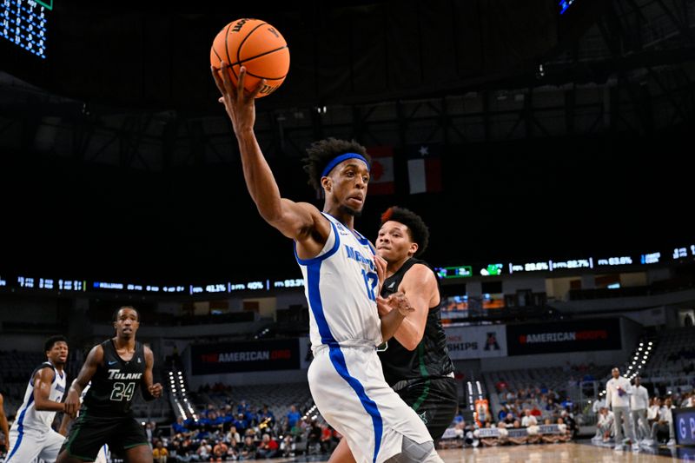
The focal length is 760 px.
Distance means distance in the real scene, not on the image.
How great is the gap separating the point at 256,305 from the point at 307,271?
40216 millimetres

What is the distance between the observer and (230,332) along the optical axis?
39.5m

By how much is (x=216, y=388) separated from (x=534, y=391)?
45.4 feet

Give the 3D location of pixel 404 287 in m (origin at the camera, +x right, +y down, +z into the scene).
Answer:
(0.34, 0.34, 4.56)

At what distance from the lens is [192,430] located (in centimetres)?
2541

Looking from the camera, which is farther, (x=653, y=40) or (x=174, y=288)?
(x=174, y=288)

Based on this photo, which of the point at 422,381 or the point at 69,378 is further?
the point at 69,378

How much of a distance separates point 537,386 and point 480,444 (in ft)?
29.1

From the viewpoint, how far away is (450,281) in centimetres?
3878

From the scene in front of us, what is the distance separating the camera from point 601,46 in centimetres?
3136

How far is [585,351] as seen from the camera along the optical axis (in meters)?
33.6

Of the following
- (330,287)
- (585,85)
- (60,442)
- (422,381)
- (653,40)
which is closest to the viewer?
(330,287)

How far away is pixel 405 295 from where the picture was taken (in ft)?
13.4

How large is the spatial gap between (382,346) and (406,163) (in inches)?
1305

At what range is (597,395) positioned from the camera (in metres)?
26.9

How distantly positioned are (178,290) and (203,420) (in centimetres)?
1367

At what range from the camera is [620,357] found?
1320 inches

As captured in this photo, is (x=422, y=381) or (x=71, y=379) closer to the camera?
(x=422, y=381)

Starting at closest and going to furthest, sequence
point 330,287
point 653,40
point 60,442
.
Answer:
point 330,287, point 60,442, point 653,40

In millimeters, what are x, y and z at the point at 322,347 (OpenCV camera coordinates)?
(-119, 558, 3658)

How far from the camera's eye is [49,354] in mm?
8859

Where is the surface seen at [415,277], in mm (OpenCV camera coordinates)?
(412, 278, 4613)

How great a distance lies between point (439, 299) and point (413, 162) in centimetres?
3142
